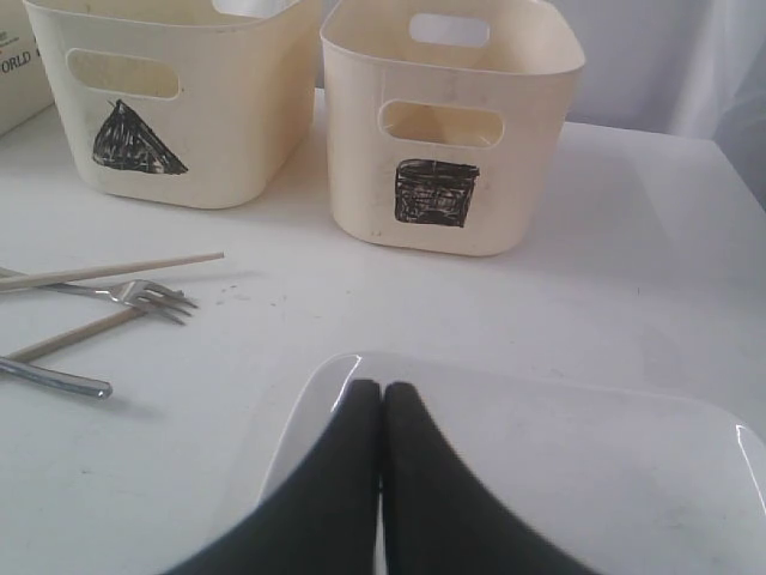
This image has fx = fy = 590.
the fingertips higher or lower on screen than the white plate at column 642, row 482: higher
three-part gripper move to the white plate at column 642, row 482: 13.6 centimeters to the right; 14.2 centimeters down; 14.5 centimeters forward
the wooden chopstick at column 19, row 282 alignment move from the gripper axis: 23.9 centimeters to the left; 8.1 centimeters down
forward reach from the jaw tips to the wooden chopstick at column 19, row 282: 27.0 centimeters
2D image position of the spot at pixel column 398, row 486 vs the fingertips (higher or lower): lower
